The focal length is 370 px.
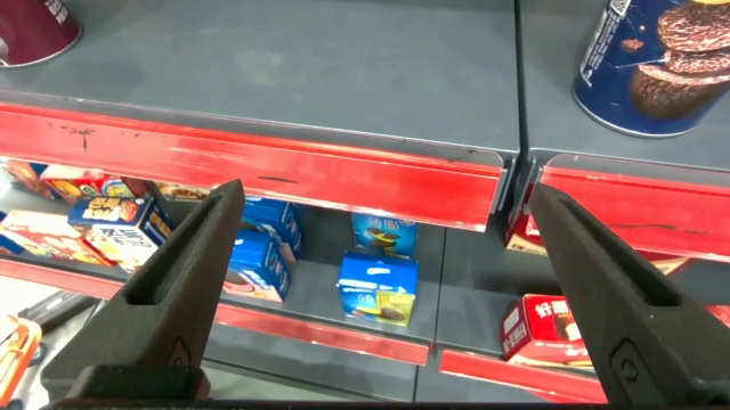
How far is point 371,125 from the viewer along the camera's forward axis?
20.7 centimetres

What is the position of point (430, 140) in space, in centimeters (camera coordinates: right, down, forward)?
(3.7, -3.5, 19.8)

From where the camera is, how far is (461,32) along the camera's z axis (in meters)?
0.255

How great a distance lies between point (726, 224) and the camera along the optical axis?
0.591 feet

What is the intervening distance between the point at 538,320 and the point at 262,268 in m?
0.335

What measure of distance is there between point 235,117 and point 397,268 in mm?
294

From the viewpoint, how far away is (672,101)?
0.171 m

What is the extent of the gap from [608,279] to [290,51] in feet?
0.771

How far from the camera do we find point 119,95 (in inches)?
9.42

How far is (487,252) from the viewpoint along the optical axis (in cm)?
59.4

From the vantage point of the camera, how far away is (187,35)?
0.274 m

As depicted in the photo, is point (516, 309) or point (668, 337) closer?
point (668, 337)

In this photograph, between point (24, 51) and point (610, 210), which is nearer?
point (610, 210)

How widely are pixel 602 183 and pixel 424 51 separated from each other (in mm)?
134

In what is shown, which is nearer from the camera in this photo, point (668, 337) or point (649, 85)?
point (668, 337)

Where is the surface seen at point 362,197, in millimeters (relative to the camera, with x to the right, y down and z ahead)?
(0, -5, 221)

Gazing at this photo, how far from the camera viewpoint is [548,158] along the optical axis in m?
0.190

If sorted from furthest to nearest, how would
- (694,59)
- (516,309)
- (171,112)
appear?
1. (516,309)
2. (171,112)
3. (694,59)

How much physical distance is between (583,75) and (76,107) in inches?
11.97

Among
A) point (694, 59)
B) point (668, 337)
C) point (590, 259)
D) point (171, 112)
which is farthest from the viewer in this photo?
point (171, 112)

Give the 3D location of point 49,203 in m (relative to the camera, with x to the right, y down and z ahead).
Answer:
(-0.546, -0.006, 0.652)

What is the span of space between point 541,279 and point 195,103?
53.2 centimetres

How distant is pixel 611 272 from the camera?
0.278 ft
